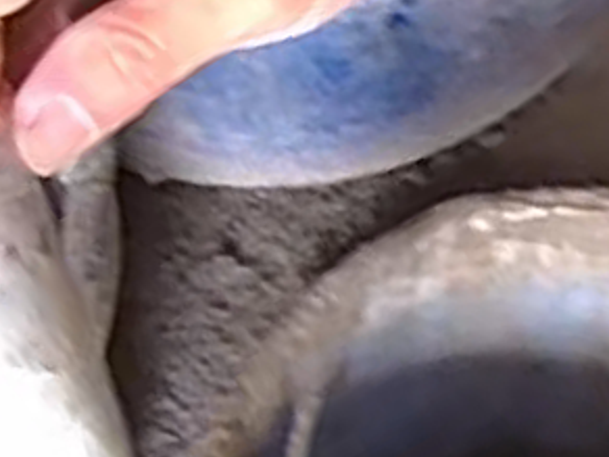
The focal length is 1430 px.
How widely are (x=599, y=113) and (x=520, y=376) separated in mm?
370

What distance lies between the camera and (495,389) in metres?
0.67

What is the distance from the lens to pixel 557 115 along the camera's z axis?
991mm

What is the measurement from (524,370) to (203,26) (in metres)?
0.40

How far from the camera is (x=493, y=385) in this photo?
0.66 m

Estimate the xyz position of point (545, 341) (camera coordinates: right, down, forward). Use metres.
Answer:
(0.105, 0.049, 0.626)

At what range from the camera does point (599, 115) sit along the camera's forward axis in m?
0.99

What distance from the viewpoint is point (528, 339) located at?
0.62m

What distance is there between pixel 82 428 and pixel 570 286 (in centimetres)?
32.3

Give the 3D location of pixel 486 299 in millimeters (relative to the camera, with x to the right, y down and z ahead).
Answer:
(75, 29, 594)

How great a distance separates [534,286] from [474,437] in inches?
5.93

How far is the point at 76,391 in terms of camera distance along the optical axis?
11.90 inches

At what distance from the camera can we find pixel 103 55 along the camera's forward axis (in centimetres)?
28.5

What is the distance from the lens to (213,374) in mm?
855

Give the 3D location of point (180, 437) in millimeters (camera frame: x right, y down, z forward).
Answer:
(-73, 122, 833)

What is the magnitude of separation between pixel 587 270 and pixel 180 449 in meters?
0.33

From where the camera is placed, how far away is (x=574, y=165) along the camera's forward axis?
96.0cm

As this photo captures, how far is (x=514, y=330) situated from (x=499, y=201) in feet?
0.32
